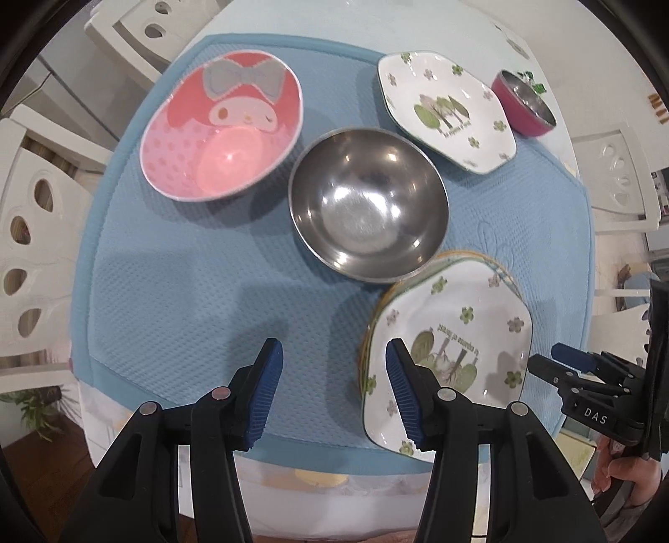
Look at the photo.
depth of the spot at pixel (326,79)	231 mm
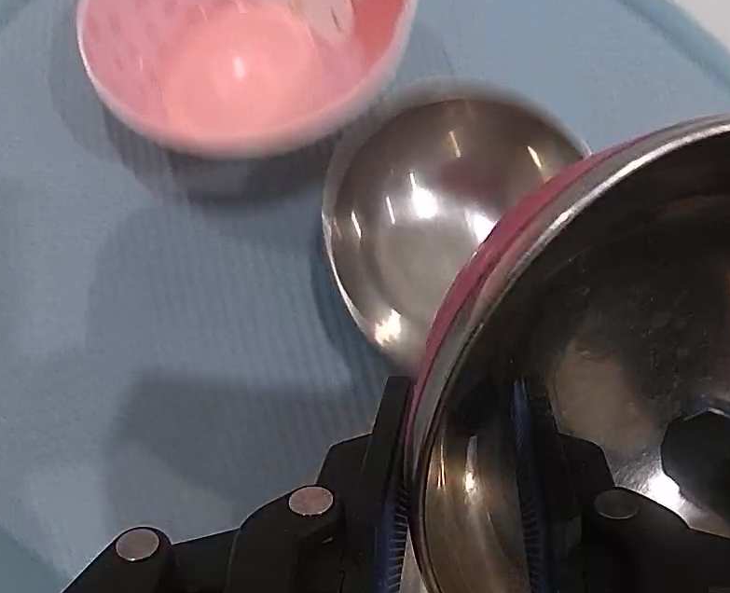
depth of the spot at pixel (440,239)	242 mm
